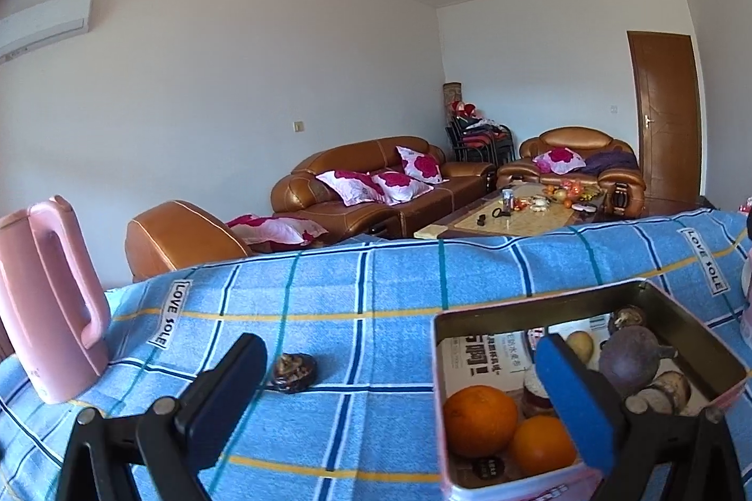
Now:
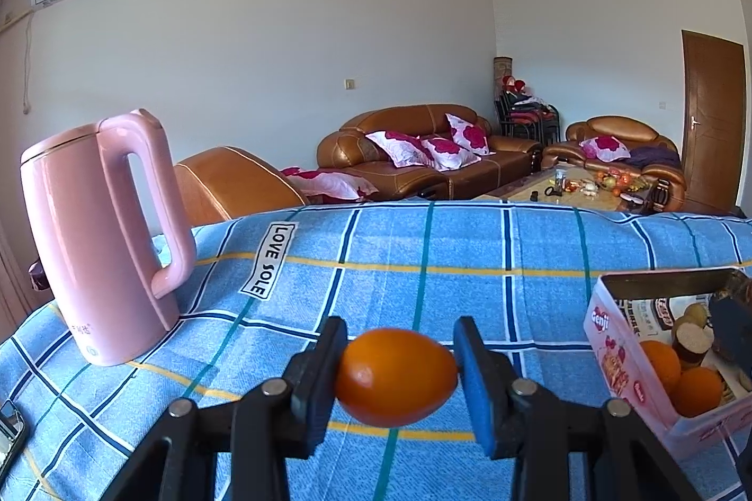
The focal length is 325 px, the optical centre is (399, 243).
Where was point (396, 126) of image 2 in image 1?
[345, 164]
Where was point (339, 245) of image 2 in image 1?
[220, 299]
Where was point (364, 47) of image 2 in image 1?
[310, 88]
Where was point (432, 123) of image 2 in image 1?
[382, 157]
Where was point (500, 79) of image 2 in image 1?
[450, 105]
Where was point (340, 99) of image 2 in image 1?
[289, 142]
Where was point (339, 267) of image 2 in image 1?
[219, 319]
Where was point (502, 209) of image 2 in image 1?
[361, 252]
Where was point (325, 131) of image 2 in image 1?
[278, 176]
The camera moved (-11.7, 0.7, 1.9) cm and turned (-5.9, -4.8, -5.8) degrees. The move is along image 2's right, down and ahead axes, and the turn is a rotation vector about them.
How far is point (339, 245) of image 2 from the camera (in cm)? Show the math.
Match in image 1: (220, 299)
Lens distortion: too large to triangulate
Depth ≈ 32.2 cm
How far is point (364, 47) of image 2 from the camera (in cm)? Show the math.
Match in image 1: (310, 88)
Lens distortion: too large to triangulate
Depth ≈ 245.9 cm
